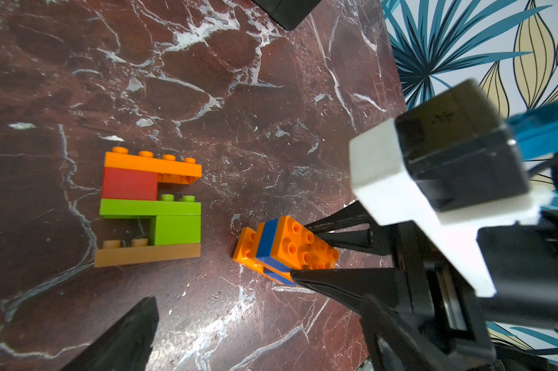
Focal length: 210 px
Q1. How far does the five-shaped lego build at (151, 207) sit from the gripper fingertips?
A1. 9.6cm from the fingertips.

